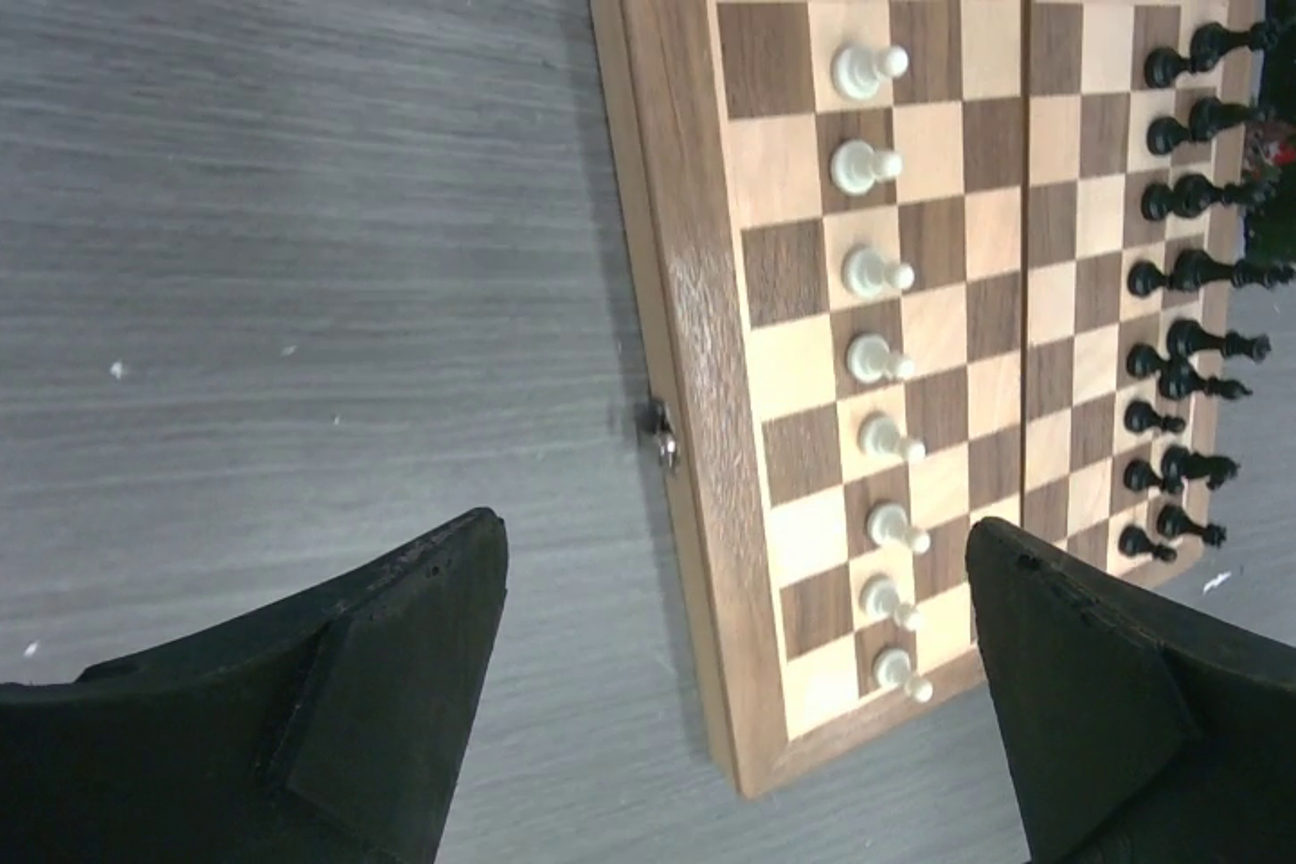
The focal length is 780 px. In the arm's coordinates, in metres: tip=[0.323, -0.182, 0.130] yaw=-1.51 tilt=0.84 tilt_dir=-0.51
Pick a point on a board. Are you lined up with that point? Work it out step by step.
Board: pixel (733, 117)
Where the gripper would land if lowered straight down: (552, 432)
Offset right in the image ≈ 0.048 m
Offset up in the image ≈ 0.093 m
Image right, in the arm's axes = (cos(yaw), sin(yaw)) = (cos(-1.51), sin(-1.51)) = (0.061, -0.998)
Image up, in the arm's axes = (-sin(yaw), cos(yaw)) = (0.998, 0.061)
Move = offset right × image right + offset up × image up = 0.048 × (0.061, -0.998) + 0.093 × (0.998, 0.061) = (0.096, -0.042) m
Target = tip + move = (0.323, -0.182) + (0.096, -0.042) = (0.419, -0.224) m
Length of the move = √(0.096² + (-0.042)²) = 0.105 m
Lined up (within 0.02 m)? 0.105 ≥ 0.02, so no
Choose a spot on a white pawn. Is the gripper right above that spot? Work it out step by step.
White pawn: pixel (866, 67)
Where the gripper would land if lowered straight down: (552, 432)
Offset right in the image ≈ 0.089 m
Offset up in the image ≈ 0.111 m
Image right, in the arm's axes = (cos(yaw), sin(yaw)) = (cos(-1.51), sin(-1.51)) = (0.061, -0.998)
Image up, in the arm's axes = (-sin(yaw), cos(yaw)) = (0.998, 0.061)
Move = offset right × image right + offset up × image up = 0.089 × (0.061, -0.998) + 0.111 × (0.998, 0.061) = (0.116, -0.082) m
Target = tip + move = (0.323, -0.182) + (0.116, -0.082) = (0.439, -0.264) m
Length of the move = √(0.116² + (-0.082)²) = 0.142 m
Lined up (within 0.02 m)? 0.142 ≥ 0.02, so no
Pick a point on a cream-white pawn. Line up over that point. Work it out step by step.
Cream-white pawn: pixel (891, 665)
Where the gripper would land if lowered straight down: (552, 432)
Offset right in the image ≈ 0.121 m
Offset up in the image ≈ -0.100 m
Image right, in the arm's axes = (cos(yaw), sin(yaw)) = (cos(-1.51), sin(-1.51)) = (0.061, -0.998)
Image up, in the arm's axes = (-sin(yaw), cos(yaw)) = (0.998, 0.061)
Move = offset right × image right + offset up × image up = 0.121 × (0.061, -0.998) + (-0.100) × (0.998, 0.061) = (-0.092, -0.127) m
Target = tip + move = (0.323, -0.182) + (-0.092, -0.127) = (0.231, -0.309) m
Length of the move = √((-0.092)² + (-0.127)²) = 0.157 m
Already lined up (within 0.02 m)? 0.157 ≥ 0.02, so no
